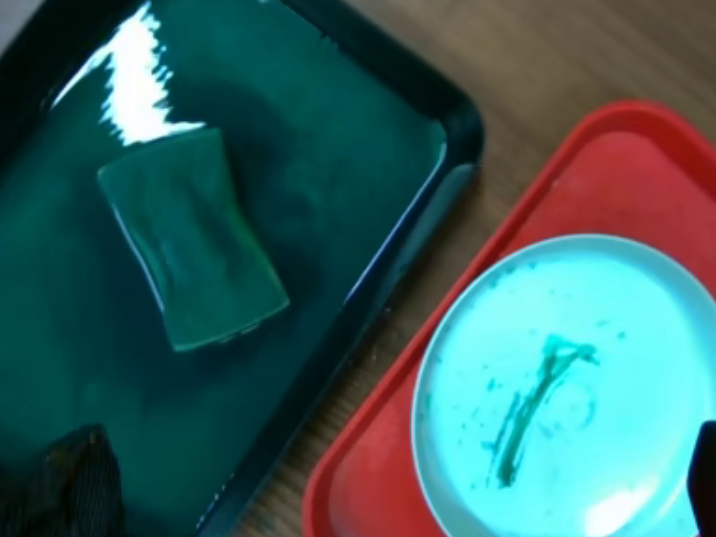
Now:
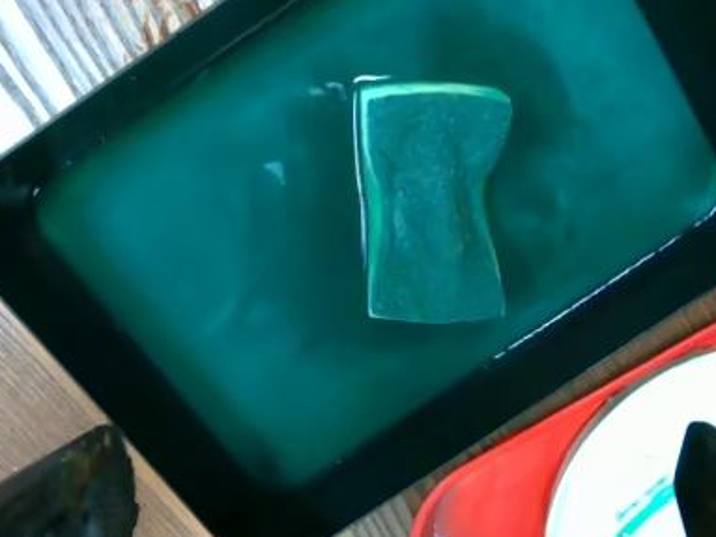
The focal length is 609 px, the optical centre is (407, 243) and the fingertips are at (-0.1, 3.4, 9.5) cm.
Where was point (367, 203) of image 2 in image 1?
[144, 259]
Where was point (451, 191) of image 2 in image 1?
[197, 221]
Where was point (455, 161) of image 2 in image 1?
[191, 196]
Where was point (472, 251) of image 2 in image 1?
[239, 264]
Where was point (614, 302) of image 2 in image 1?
[390, 261]
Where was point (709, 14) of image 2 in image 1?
[342, 13]
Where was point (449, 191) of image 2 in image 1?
[195, 222]
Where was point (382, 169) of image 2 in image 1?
[136, 226]
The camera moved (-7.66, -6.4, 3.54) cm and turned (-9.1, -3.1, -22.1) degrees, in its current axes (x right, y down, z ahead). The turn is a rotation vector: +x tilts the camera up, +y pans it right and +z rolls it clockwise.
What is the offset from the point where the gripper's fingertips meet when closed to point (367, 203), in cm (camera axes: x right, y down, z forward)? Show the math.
Same point in image 1: (144, 259)
Lens distortion: small
With the camera's turn undone = (144, 259) rotated by (9.1, 3.1, 22.1) degrees = (208, 70)
Parallax in x = 208 − 367 = -159 px
Pixels from centre = 208 − 407 = -199 px
Depth = (focal length × move right − pixels from centre × move ahead) ÷ parallax = (609 × (-7.66) − (-199) × 3.54) ÷ (-159) = (-4664.94 − (-704.46)) ÷ (-159) = -3960.48 ÷ (-159) = 24.9 cm
Right of the camera = (x − centre x) × depth ÷ focal length = (367 − 407) × 24.9 ÷ 609 = -1.6 cm
Down from the camera = (y − centre y) × depth ÷ focal length = (203 − 243) × 24.9 ÷ 609 = -1.6 cm
Offset = (right, down, depth) − fingertips = (-1.6, -1.6, 24.9) − (-0.1, 3.4, 9.5) = (-1.5, -5.0, 15.4) cm
Would closing now pinch that exact spot? no
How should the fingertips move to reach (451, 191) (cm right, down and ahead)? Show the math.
Same point in image 1: (197, 221)
Lens distortion: small
With the camera's turn undone = (197, 221) rotated by (9.1, 3.1, 22.1) degrees = (270, 53)
Parallax in x = 270 − 451 = -181 px
Pixels from centre = 270 − 407 = -137 px
Depth = (focal length × move right − pixels from centre × move ahead) ÷ parallax = (609 × (-7.66) − (-137) × 3.54) ÷ (-181) = (-4664.94 − (-484.98)) ÷ (-181) = -4179.96 ÷ (-181) = 23.1 cm
Right of the camera = (x − centre x) × depth ÷ focal length = (451 − 407) × 23.1 ÷ 609 = 1.7 cm
Down from the camera = (y − centre y) × depth ÷ focal length = (191 − 243) × 23.1 ÷ 609 = -2.0 cm
Offset = (right, down, depth) − fingertips = (1.7, -2.0, 23.1) − (-0.1, 3.4, 9.5) = (1.8, -5.4, 13.6) cm
Would closing now pinch that exact spot? no
